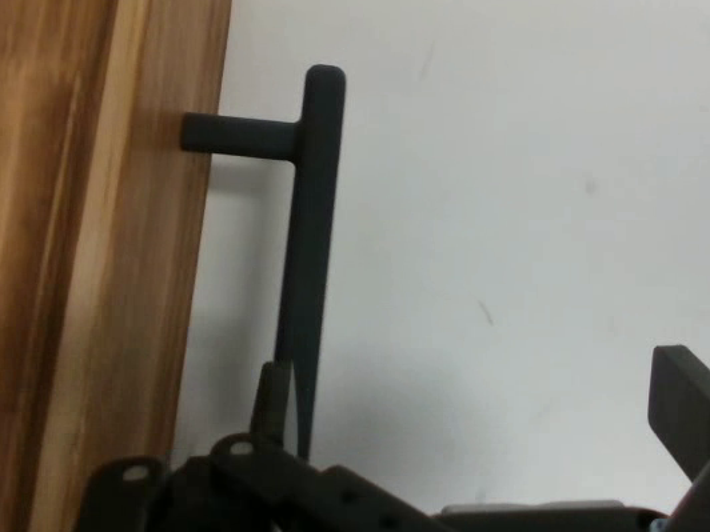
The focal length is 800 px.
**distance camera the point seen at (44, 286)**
about 20.1 centimeters

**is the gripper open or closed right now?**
it's open, with its two fingers spread well apart.

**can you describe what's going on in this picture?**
a black bar handle sticks out from a brown wooden surface on the left, with a plain whitish surface filling most of the rest of the view. dark gripper fingers come in from the bottom and the right edge, and one of them overlaps the lower part of the handle. the pale surface has a few faint marks and soft shadows on it.

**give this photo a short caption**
robot gripper reaching for a black handle

